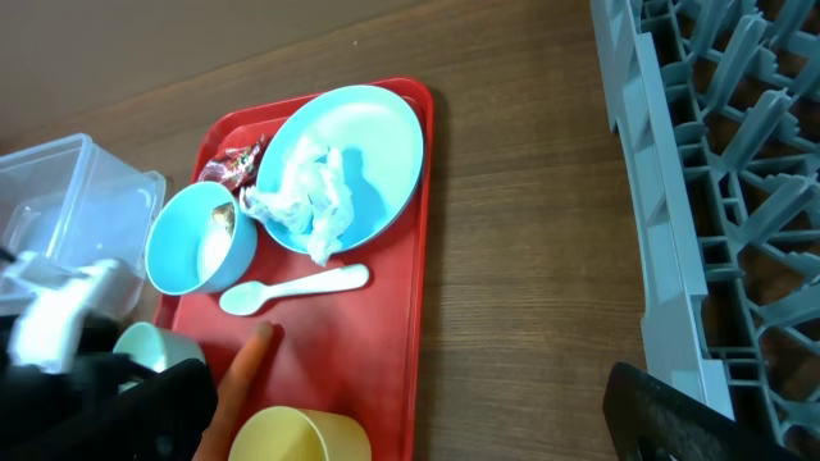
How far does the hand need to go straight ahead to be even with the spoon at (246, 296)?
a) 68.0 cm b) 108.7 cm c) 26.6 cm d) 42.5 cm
c) 26.6 cm
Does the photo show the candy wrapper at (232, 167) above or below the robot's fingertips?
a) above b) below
a) above
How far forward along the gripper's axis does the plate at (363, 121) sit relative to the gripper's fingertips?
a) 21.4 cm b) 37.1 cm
b) 37.1 cm
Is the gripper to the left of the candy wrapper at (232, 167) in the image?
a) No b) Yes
a) No
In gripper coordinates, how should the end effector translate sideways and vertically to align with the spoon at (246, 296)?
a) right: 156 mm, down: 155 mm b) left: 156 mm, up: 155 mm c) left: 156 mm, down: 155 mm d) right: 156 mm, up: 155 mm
c) left: 156 mm, down: 155 mm
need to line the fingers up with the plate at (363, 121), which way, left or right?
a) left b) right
a) left
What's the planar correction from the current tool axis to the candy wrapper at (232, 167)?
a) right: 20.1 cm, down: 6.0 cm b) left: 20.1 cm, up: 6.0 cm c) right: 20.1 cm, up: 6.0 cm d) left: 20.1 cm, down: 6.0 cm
d) left: 20.1 cm, down: 6.0 cm
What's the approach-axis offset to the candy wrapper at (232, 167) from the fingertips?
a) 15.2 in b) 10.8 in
a) 15.2 in
